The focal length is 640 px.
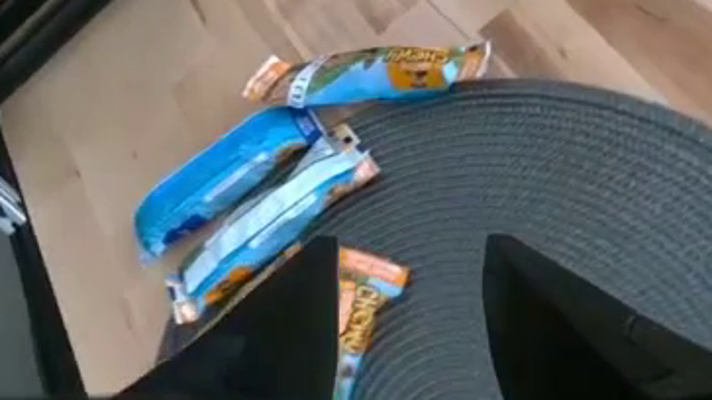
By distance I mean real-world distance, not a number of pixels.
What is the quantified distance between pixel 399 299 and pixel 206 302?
105 mm

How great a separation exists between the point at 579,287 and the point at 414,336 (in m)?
0.238

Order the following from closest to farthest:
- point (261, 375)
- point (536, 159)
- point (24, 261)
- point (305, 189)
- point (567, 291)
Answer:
point (261, 375) < point (567, 291) < point (536, 159) < point (305, 189) < point (24, 261)

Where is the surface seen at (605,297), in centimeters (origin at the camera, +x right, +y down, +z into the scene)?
(3.1, 1.2, 8.0)

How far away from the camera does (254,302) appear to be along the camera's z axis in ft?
0.261

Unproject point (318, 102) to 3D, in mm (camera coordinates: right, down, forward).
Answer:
(-21, -54, 351)

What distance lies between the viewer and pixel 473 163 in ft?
1.057

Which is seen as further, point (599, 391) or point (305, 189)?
point (305, 189)

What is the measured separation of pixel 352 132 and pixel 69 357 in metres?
0.233

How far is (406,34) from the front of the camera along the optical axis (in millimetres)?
359

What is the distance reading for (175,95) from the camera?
0.422 m

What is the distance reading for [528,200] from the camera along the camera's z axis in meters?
0.307

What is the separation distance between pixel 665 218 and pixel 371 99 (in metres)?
0.157

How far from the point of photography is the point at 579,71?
1.030ft

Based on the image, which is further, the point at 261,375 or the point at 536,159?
the point at 536,159

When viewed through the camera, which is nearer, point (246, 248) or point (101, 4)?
point (246, 248)

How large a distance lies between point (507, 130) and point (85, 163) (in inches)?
11.57

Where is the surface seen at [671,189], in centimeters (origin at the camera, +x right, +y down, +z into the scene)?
(14.1, -0.5, 28.5)

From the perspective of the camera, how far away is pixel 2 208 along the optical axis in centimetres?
45.4

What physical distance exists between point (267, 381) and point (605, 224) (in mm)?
261

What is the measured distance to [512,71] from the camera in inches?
12.94

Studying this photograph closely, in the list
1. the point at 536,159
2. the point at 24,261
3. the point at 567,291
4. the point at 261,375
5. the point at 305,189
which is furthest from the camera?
the point at 24,261

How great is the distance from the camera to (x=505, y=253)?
95 mm
